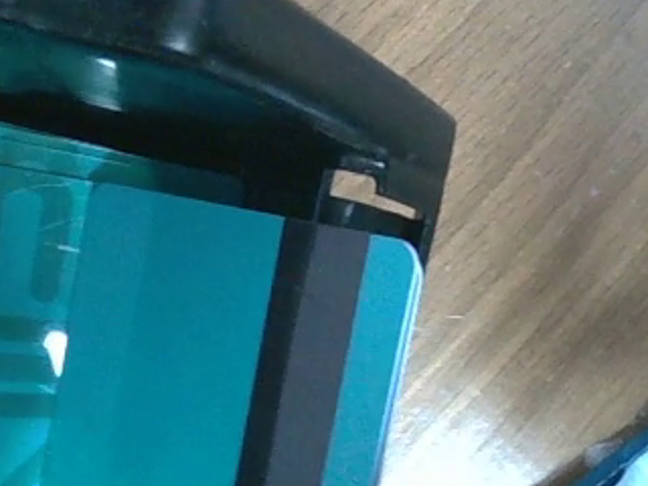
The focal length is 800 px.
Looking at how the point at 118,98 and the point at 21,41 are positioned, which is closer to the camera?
the point at 21,41

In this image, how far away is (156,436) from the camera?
0.107 meters

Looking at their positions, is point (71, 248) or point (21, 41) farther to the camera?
point (71, 248)

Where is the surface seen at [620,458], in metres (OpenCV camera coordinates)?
(0.060, 0.044, 0.158)

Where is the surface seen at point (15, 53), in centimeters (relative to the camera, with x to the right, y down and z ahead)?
(-2.8, -1.7, 7.3)

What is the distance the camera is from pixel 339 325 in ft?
0.317

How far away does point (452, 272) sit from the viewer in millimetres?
150

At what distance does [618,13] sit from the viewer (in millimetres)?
153

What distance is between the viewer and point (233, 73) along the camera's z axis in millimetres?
66

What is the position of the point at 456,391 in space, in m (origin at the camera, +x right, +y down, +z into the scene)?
(0.026, 0.029, 0.152)

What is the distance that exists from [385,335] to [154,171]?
0.041 m

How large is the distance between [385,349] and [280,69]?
39 millimetres

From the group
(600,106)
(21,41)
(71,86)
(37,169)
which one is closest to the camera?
(21,41)

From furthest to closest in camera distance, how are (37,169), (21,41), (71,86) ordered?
(37,169), (71,86), (21,41)

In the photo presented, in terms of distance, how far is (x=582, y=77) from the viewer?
15.2 centimetres

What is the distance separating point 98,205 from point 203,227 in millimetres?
16

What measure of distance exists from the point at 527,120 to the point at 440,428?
0.200 ft

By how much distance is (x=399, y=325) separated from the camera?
0.311ft

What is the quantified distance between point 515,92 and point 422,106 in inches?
2.30

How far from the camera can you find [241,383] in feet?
0.336

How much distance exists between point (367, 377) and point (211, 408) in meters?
0.023

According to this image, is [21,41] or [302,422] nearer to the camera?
[21,41]

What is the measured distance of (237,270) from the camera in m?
0.104
